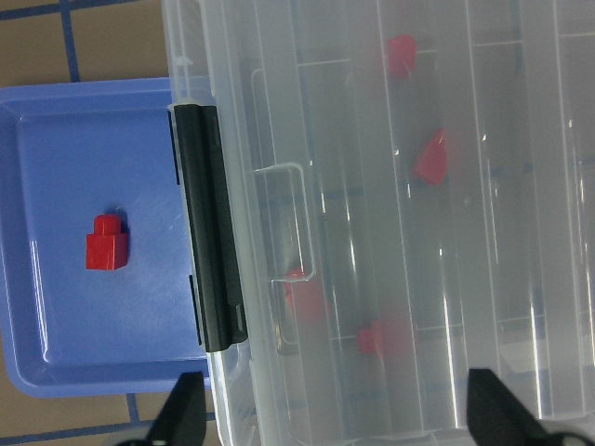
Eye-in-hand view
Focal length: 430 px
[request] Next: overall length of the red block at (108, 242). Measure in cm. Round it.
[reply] 6
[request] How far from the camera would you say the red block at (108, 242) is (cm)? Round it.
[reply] 45
